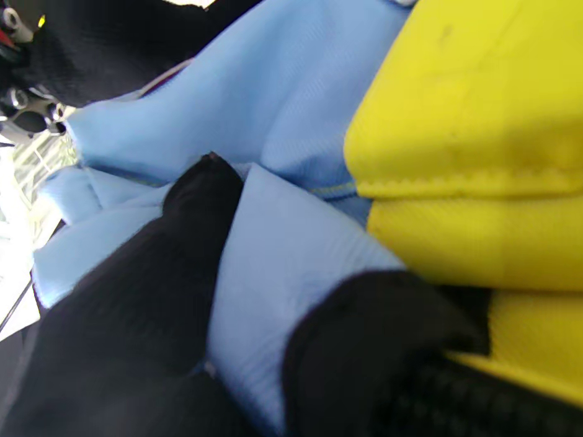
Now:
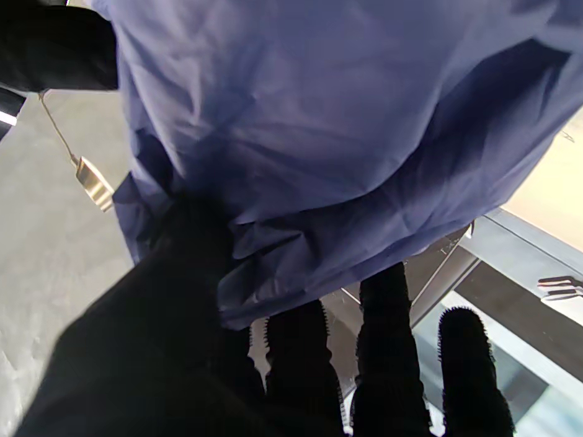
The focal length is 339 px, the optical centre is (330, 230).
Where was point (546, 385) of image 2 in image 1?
out of view
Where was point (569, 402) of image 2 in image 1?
out of view
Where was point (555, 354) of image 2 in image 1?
out of view
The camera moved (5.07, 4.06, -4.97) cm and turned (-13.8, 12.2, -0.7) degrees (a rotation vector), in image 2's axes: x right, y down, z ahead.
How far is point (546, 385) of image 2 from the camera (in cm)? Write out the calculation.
Same point in image 1: out of view, so can't triangulate
Depth ≈ 45.1 cm
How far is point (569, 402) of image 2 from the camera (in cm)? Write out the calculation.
Same point in image 1: out of view, so can't triangulate
Depth ≈ 43.9 cm
